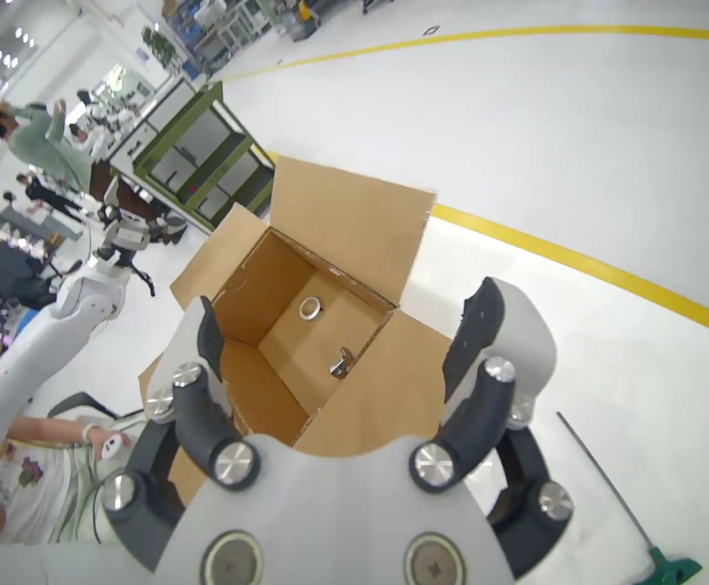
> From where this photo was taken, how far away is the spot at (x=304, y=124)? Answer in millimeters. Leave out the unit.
2484
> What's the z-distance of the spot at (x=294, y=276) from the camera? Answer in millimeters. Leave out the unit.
562
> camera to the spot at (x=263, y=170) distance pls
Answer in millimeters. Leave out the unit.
2046
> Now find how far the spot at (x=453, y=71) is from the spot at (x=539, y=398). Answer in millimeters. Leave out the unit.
2278
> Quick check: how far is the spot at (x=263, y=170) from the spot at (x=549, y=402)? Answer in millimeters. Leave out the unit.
2209
